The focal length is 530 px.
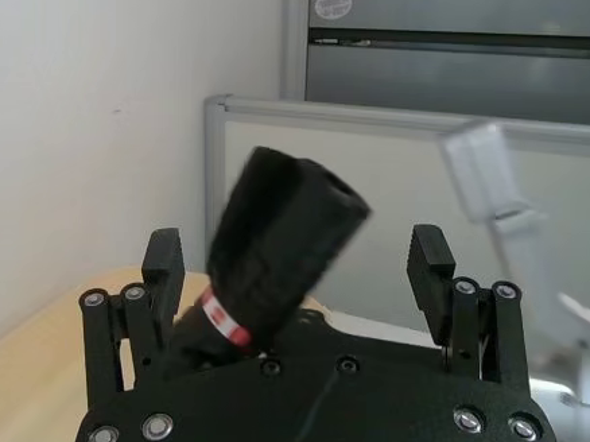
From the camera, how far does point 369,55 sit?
1072 mm

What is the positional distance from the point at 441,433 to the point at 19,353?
0.476 meters

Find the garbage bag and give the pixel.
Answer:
(283,236)

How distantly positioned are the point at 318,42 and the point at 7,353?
33.36 inches

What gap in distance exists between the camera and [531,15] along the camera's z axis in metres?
0.965

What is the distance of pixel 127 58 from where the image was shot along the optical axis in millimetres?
617

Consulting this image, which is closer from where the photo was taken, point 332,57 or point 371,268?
point 371,268

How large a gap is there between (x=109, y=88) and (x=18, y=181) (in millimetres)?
164

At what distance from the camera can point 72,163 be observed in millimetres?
559

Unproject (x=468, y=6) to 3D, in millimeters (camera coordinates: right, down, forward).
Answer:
(327, -406, 990)

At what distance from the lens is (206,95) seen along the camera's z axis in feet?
2.752

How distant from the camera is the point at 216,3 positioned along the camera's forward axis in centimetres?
81.4

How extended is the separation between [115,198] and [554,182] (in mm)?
579

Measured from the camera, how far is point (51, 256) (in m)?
0.554

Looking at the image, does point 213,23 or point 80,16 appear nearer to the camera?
point 80,16

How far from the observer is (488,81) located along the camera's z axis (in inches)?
40.23

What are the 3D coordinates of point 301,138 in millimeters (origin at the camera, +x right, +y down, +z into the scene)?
(9, -126, 801)

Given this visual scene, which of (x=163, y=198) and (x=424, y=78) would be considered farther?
(x=424, y=78)
